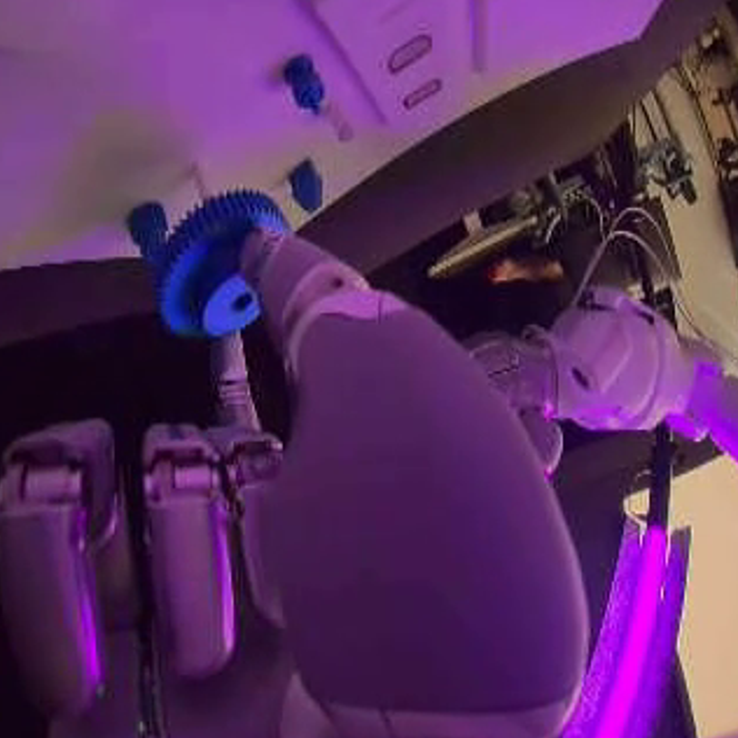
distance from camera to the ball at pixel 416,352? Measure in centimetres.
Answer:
not in the image
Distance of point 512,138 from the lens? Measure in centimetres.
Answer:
30.0
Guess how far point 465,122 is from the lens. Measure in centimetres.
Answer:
23.0
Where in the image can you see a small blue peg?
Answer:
302,80
